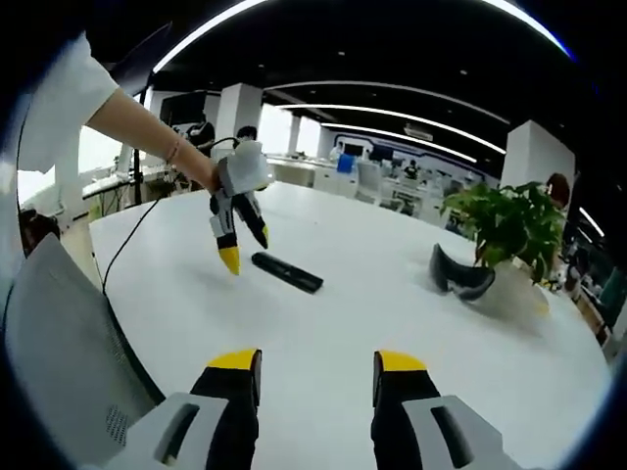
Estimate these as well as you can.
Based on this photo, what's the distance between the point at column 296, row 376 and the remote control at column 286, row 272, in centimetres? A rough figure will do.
20
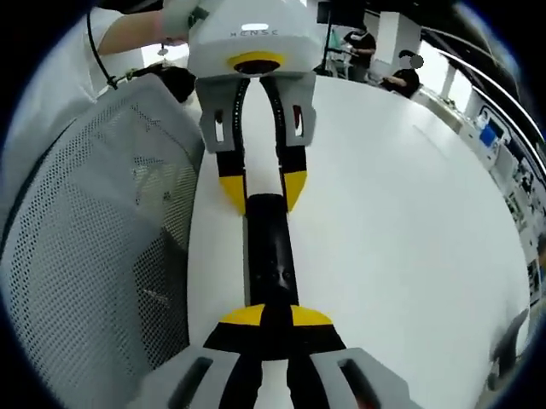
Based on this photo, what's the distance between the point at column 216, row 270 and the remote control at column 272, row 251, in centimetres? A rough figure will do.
5
